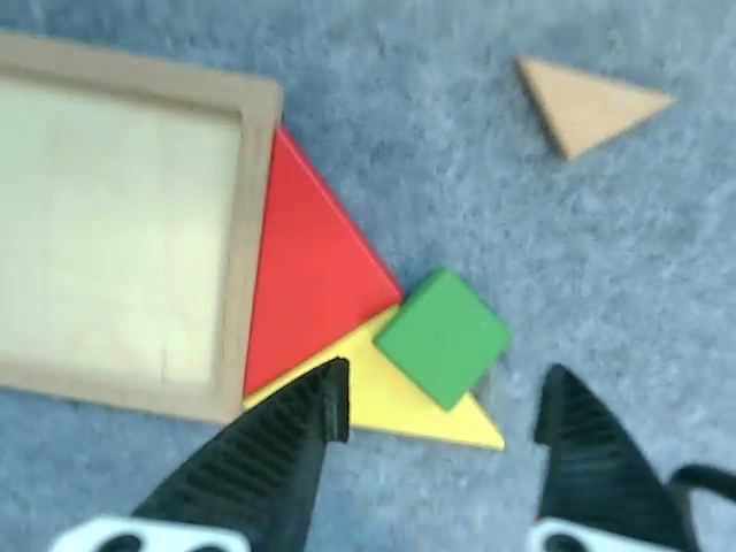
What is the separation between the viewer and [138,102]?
15.9 centimetres

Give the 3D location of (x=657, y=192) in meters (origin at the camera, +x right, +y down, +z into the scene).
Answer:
(0.086, -0.026, 0.164)

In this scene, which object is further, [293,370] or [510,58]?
[293,370]

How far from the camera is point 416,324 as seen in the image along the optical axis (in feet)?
0.53

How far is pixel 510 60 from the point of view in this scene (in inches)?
6.06

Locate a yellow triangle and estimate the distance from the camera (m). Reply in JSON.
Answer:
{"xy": [397, 403], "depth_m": 0.181}

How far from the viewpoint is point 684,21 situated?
0.489ft

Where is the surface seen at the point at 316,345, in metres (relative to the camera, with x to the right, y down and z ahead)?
(-0.022, 0.024, 0.176)

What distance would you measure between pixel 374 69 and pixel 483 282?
0.08 meters

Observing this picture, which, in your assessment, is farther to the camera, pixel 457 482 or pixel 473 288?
pixel 457 482

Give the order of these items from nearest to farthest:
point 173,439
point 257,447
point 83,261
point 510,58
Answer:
point 257,447
point 510,58
point 83,261
point 173,439

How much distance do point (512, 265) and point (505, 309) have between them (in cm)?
1.6

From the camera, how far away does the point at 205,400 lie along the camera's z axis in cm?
18.4

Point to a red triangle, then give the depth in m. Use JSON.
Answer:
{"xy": [312, 282], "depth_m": 0.169}

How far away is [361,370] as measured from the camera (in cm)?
17.8

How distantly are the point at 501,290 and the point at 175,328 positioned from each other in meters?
0.11

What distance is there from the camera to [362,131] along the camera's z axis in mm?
161

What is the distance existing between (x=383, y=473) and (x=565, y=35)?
164mm

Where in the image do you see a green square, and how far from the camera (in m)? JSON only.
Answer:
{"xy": [443, 336], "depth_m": 0.164}

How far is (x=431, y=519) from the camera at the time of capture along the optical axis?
0.678ft

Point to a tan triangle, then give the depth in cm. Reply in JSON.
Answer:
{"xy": [587, 104], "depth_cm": 14.9}
